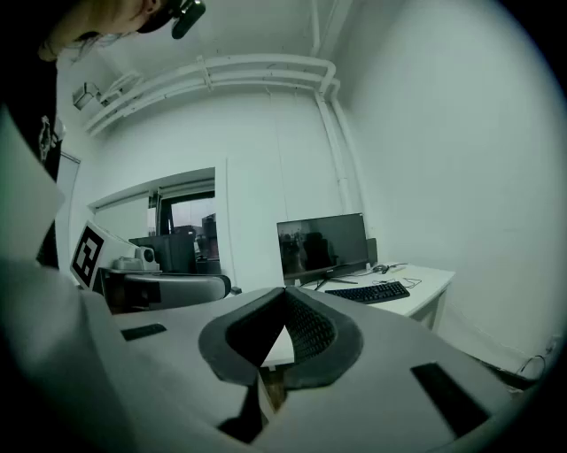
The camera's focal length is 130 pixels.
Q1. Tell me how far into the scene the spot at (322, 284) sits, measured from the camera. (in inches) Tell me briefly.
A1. 33.9 inches, roughly.

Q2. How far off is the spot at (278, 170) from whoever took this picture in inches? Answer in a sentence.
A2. That's 44.2 inches.

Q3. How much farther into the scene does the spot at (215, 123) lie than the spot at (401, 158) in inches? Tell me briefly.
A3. Something like 10.8 inches.

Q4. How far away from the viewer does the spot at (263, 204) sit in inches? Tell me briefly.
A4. 42.4 inches.

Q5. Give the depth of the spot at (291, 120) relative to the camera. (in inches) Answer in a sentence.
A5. The camera is 47.4 inches from the spot at (291, 120).

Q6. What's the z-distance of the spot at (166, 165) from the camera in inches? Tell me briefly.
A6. 39.4 inches.

